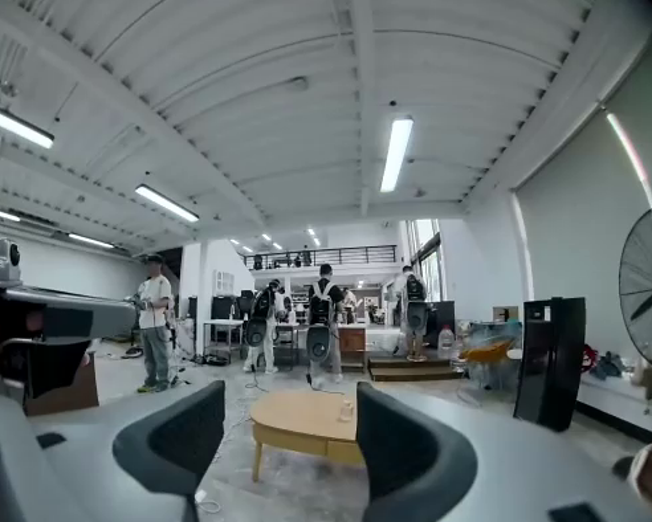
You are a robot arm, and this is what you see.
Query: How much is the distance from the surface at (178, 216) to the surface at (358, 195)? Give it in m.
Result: Approximately 3.32 metres
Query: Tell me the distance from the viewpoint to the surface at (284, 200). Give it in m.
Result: Approximately 3.23 metres
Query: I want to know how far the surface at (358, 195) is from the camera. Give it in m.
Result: Approximately 3.20 metres
